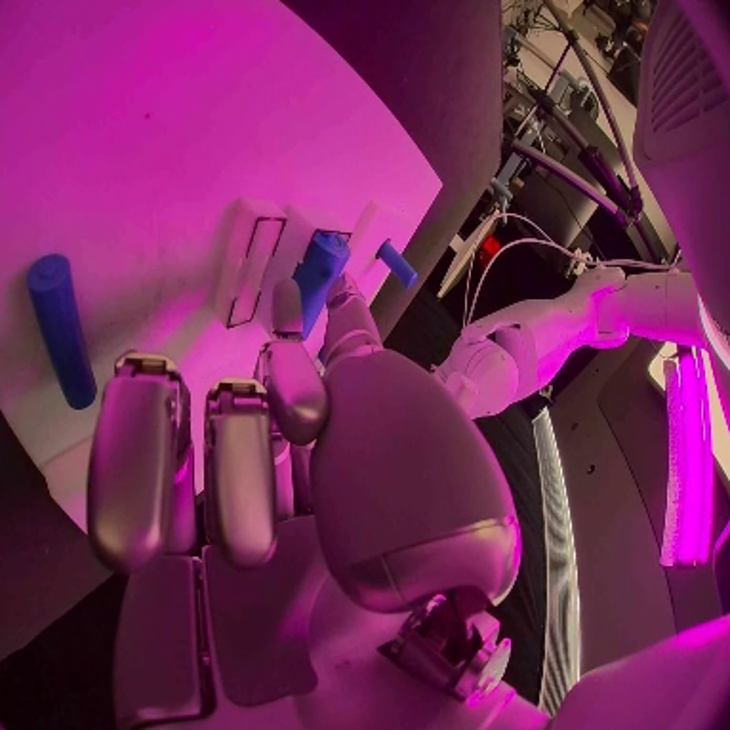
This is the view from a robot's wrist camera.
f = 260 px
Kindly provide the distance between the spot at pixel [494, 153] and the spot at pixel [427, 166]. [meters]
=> 0.325 meters
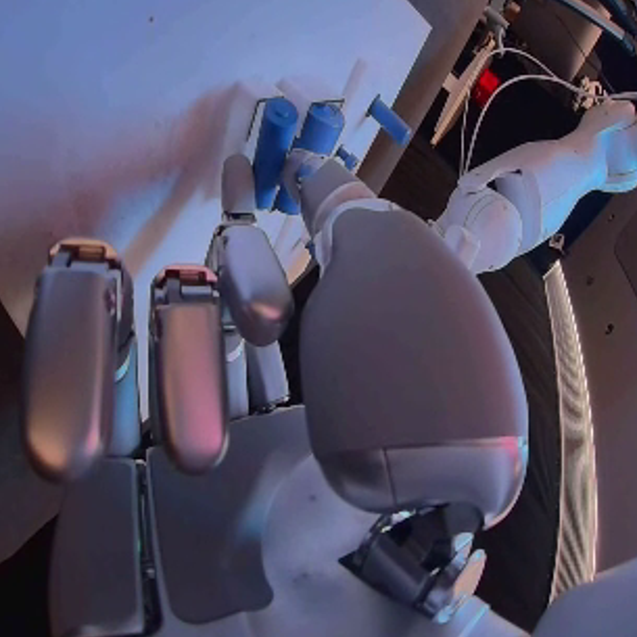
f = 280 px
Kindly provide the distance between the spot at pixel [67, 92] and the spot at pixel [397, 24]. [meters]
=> 0.236 meters
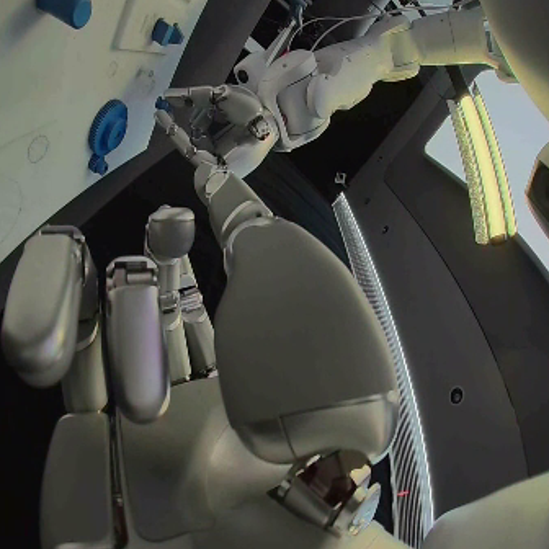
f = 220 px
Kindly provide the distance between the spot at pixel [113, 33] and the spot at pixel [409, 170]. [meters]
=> 3.014 meters
